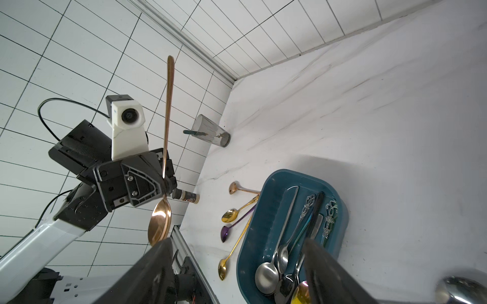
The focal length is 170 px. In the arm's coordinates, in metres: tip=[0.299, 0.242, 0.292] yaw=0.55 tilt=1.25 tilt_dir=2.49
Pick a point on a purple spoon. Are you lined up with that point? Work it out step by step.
Purple spoon: pixel (225, 229)
Spot straight below the gripper: (375, 271)
Offset right in the picture ≈ -0.338 m
Offset up in the picture ≈ 0.105 m
Picture right, in the arm's axes = (cos(yaw), sin(yaw)) = (cos(0.55), sin(0.55)) = (0.853, 0.523)
Picture up, in the arm's axes = (-sin(yaw), cos(yaw)) = (-0.523, 0.853)
Move = offset right × picture right + offset up × picture up = -0.338 × (0.853, 0.523) + 0.105 × (-0.523, 0.853) = (-0.343, -0.087) m
Target = tip + move = (0.299, 0.242) + (-0.343, -0.087) = (-0.044, 0.155) m
Distance to move = √((-0.343)² + (-0.087)²) = 0.354 m
Lined up (within 0.02 m)? 0.354 ≥ 0.02, so no
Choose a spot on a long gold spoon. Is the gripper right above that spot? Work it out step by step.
Long gold spoon: pixel (222, 265)
Spot straight below the gripper: (375, 271)
Offset right in the picture ≈ -0.354 m
Offset up in the picture ≈ 0.022 m
Picture right, in the arm's axes = (cos(yaw), sin(yaw)) = (cos(0.55), sin(0.55)) = (0.853, 0.523)
Picture up, in the arm's axes = (-sin(yaw), cos(yaw)) = (-0.523, 0.853)
Move = offset right × picture right + offset up × picture up = -0.354 × (0.853, 0.523) + 0.022 × (-0.523, 0.853) = (-0.313, -0.166) m
Target = tip + move = (0.299, 0.242) + (-0.313, -0.166) = (-0.014, 0.076) m
Distance to move = √((-0.313)² + (-0.166)²) = 0.354 m
Lined up (within 0.02 m)? 0.354 ≥ 0.02, so no
